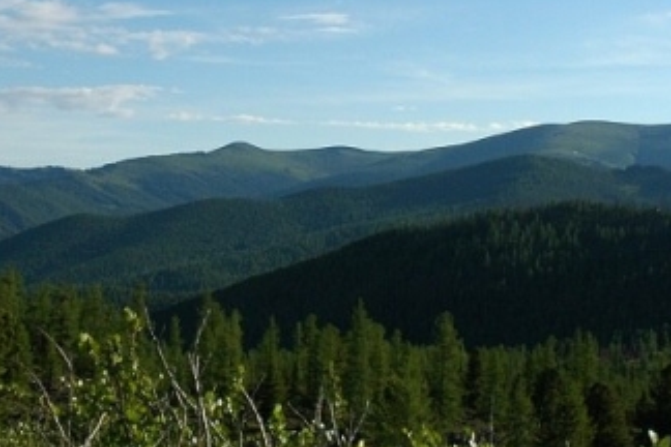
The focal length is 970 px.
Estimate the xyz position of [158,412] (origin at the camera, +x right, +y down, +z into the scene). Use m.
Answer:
(-1.16, 1.24, 6.27)

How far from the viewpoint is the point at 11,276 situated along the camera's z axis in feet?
234

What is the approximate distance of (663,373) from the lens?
83448 mm

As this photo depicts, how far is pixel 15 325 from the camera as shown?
42741mm

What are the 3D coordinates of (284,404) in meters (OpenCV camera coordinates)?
(-0.36, 1.21, 6.55)

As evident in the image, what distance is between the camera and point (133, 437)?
19.7 feet

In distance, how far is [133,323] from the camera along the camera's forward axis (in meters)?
5.99

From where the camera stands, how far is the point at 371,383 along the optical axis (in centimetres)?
7183

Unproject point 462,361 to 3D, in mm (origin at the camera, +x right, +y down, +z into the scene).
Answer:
(9921, 11242, 82978)

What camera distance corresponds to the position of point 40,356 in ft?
194

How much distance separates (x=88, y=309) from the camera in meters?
68.5

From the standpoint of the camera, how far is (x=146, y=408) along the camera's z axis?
6.07m
